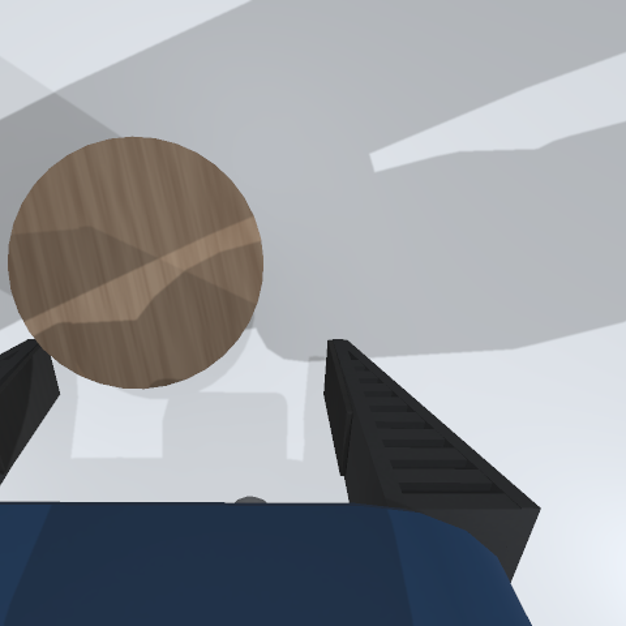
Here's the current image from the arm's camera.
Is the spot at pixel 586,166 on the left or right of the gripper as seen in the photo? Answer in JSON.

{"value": "right"}

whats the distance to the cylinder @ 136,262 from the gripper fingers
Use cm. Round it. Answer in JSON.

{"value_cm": 3}

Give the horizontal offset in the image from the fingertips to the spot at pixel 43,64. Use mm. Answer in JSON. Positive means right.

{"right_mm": -45}

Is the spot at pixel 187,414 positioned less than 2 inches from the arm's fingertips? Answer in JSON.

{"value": true}

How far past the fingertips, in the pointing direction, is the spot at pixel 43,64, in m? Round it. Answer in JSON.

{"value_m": 0.05}

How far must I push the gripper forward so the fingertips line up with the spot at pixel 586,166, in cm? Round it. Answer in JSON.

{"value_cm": 5}

